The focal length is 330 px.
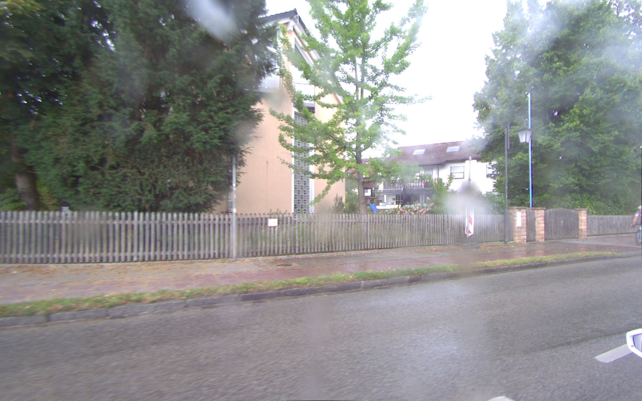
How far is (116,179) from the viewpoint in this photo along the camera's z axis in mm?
6873

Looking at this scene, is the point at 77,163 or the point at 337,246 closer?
the point at 77,163

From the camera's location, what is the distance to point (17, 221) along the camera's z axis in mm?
6369

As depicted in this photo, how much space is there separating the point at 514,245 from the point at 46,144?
13.2 meters

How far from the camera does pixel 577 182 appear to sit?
16.5m

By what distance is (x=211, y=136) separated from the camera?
6.81m

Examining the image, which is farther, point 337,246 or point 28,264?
point 337,246

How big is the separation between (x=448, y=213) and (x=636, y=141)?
13508mm

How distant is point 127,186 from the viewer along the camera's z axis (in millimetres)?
6845

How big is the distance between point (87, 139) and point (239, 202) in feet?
26.6

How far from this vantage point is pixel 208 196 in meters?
8.02

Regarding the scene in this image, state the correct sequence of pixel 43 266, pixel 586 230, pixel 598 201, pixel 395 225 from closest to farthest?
pixel 43 266, pixel 395 225, pixel 586 230, pixel 598 201

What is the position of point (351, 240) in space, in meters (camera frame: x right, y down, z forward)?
(0.85, 1.11, 10.06)

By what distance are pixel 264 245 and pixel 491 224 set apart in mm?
9139

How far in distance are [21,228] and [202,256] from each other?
3.35m

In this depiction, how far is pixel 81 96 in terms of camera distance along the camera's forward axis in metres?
6.31

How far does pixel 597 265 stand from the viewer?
326 inches

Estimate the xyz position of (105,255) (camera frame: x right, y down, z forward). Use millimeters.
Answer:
(-4445, 1028, 6708)

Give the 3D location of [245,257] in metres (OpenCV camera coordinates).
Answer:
(-1.81, 1.21, 7.64)

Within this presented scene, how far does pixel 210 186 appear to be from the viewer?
27.6 ft

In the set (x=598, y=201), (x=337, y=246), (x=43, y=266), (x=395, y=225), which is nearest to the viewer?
(x=43, y=266)

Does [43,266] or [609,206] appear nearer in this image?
[43,266]

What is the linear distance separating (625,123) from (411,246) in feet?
50.1
